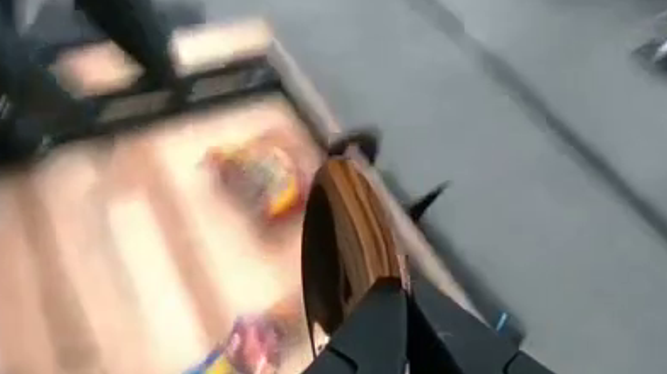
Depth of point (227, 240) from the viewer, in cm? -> About 63.3 cm.
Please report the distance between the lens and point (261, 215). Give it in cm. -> 62.7 cm, roughly.
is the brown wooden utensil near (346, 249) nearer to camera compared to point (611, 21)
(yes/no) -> Yes.
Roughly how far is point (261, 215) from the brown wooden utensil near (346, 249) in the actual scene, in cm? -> About 51.1 cm.
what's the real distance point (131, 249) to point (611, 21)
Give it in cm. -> My estimate is 290.3 cm.
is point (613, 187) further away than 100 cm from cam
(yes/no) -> Yes.
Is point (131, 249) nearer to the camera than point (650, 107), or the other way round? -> Point (131, 249), I think.
